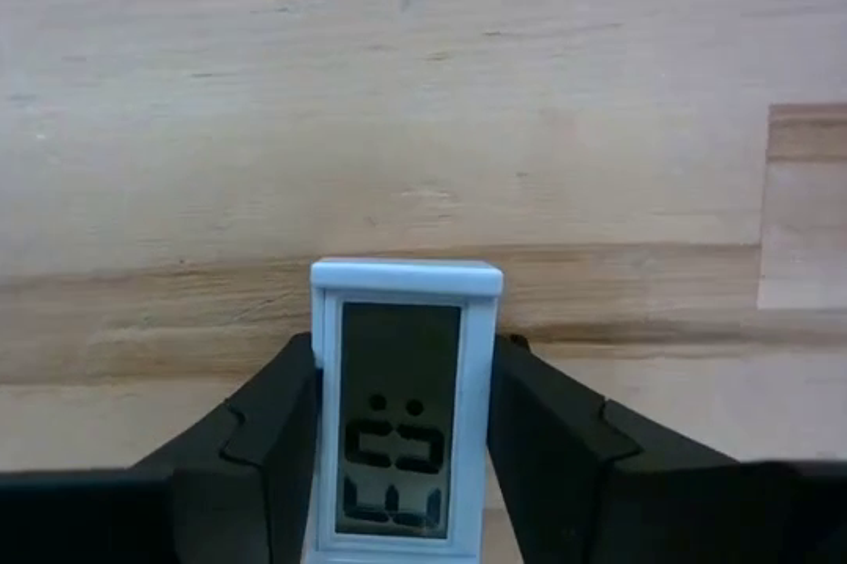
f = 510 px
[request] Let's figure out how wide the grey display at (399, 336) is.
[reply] 20 mm
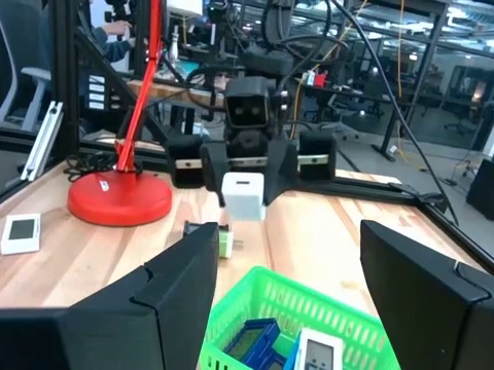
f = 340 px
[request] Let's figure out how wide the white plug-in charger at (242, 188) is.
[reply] 34 mm
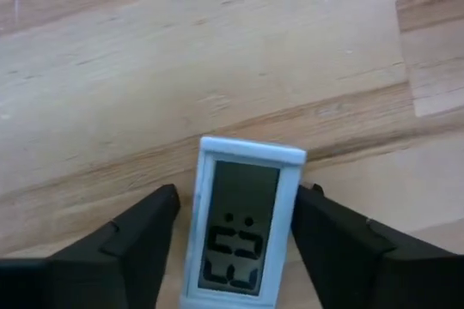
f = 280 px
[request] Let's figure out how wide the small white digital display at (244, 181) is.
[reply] 22 mm
